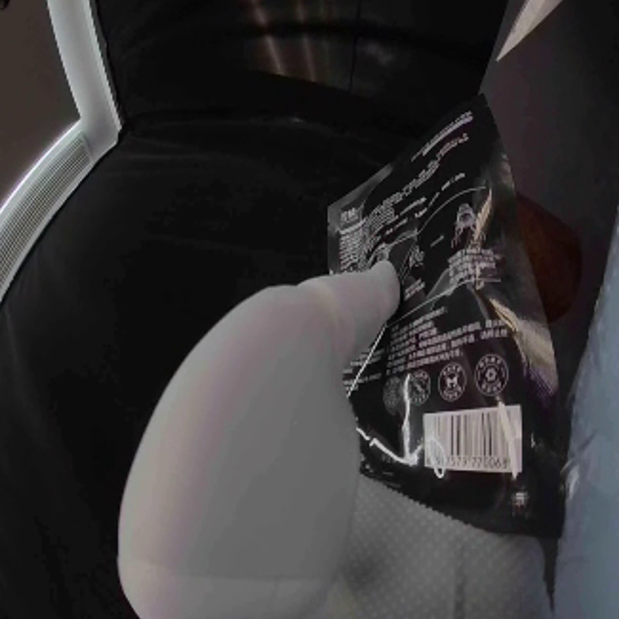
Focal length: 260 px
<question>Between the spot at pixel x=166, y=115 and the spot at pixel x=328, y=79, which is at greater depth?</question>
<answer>The spot at pixel x=166, y=115, it's more distant.</answer>
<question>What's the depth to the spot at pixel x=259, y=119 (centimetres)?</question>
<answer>I'd estimate 97 cm.</answer>
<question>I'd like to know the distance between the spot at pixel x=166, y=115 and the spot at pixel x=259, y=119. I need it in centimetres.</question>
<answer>I'd say 47 cm.</answer>
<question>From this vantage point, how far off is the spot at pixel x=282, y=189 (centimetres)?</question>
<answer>Somewhere near 88 cm.</answer>
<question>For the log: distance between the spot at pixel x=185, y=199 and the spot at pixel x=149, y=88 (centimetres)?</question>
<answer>Straight line: 55 cm.</answer>
